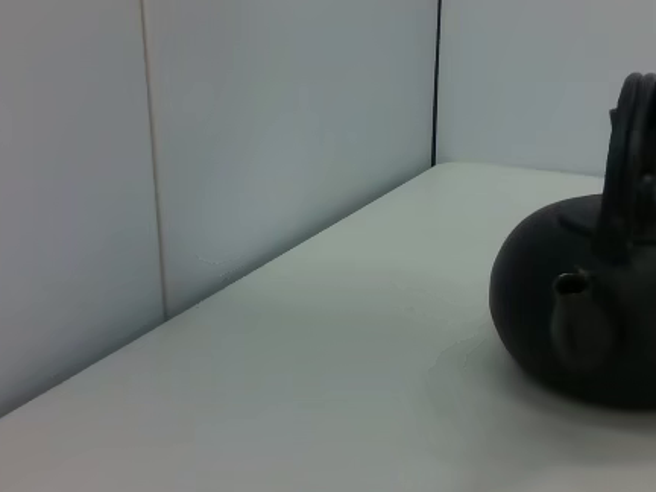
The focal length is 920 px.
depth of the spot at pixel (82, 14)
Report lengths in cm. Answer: 48.2 cm
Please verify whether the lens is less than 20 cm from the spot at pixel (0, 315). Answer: no
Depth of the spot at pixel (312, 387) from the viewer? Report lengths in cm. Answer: 49.7 cm
